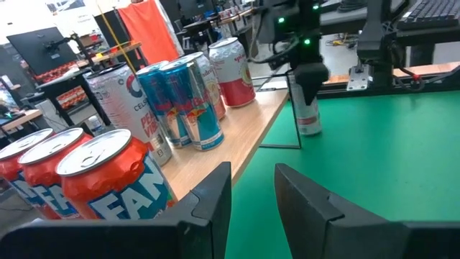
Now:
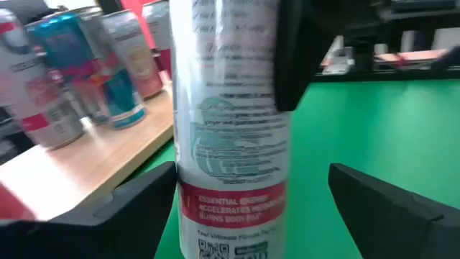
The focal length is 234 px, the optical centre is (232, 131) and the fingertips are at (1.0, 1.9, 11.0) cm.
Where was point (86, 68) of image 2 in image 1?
[187, 104]
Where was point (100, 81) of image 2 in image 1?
[197, 114]
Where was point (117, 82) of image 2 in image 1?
[208, 113]
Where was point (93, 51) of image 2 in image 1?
[192, 90]
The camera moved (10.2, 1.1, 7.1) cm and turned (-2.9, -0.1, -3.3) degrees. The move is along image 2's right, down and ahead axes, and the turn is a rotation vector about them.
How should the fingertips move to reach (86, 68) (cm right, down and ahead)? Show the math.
Same point in image 1: (187, 104)
Lens distortion: small
Corrected for the turn = (187, 104) rotated by (2.9, 0.1, 3.3) degrees = (189, 89)
Parallax in x = 189 - 86 = 103 px
Pixels from centre = 189 - 232 = -43 px
Depth = (focal length * move right - pixels from centre * move ahead) / parallax = (234 * 10.2 - (-43) * 7.1) / 103 = (2386.8 - (-305.3)) / 103 = 2692.1 / 103 = 26.1 cm
Right of the camera ~ -16.4 cm
Down from the camera ~ -7.1 cm
Offset = (right, down, depth) - fingertips = (-16.4, -7.1, 26.1) - (1.0, 1.9, 11.0) = (-17.4, -9.0, 15.1) cm
Between the fingers? no
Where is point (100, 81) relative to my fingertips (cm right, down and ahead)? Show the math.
Same point in image 1: (197, 114)
Lens distortion: small
Corrected for the turn = (197, 114) rotated by (2.9, 0.1, 3.3) degrees = (199, 100)
Parallax in x = 199 - 100 = 99 px
Pixels from centre = 199 - 232 = -33 px
Depth = (focal length * move right - pixels from centre * move ahead) / parallax = (234 * 10.2 - (-33) * 7.1) / 99 = (2386.8 - (-234.3)) / 99 = 2621.1 / 99 = 26.5 cm
Right of the camera = (x - centre x) * depth / focal length = (100 - 232) * 26.5 / 234 = -14.9 cm
Down from the camera = (y - centre y) * depth / focal length = (81 - 131) * 26.5 / 234 = -5.7 cm
Offset = (right, down, depth) - fingertips = (-14.9, -5.7, 26.5) - (1.0, 1.9, 11.0) = (-15.9, -7.6, 15.5) cm
Between the fingers? no
